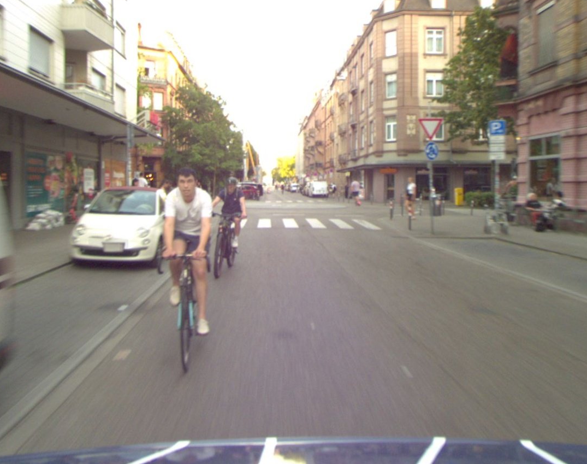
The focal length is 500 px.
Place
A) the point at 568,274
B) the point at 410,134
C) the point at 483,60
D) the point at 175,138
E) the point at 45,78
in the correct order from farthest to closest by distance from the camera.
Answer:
the point at 175,138, the point at 410,134, the point at 483,60, the point at 45,78, the point at 568,274

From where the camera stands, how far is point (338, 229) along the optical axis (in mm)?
18384

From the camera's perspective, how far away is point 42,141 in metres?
14.9

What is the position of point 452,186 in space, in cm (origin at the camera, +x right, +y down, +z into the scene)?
(1272, -380, 4046)

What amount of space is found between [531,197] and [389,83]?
26906mm

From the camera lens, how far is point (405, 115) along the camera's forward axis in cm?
3976

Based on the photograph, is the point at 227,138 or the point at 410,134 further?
the point at 227,138

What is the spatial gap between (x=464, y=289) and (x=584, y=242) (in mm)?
7496

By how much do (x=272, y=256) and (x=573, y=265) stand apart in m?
6.39

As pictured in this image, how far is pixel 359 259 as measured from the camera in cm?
1139

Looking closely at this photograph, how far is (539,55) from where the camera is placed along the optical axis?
16894 millimetres

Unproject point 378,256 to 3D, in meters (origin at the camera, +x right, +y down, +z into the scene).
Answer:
(2.00, 0.52, 11.99)

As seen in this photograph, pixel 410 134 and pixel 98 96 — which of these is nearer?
pixel 98 96

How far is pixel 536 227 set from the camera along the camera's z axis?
16258 millimetres

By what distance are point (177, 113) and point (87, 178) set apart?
106 ft

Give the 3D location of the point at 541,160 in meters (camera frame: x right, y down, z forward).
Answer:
(8.26, -2.44, 16.86)

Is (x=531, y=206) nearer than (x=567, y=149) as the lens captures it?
No

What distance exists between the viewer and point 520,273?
10059 mm

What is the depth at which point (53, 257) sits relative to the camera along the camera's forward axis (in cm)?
1038

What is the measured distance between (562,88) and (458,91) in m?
14.2

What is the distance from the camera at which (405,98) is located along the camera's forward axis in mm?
39628

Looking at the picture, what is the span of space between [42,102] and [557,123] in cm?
1518

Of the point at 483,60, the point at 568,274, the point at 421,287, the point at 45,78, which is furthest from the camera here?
the point at 483,60
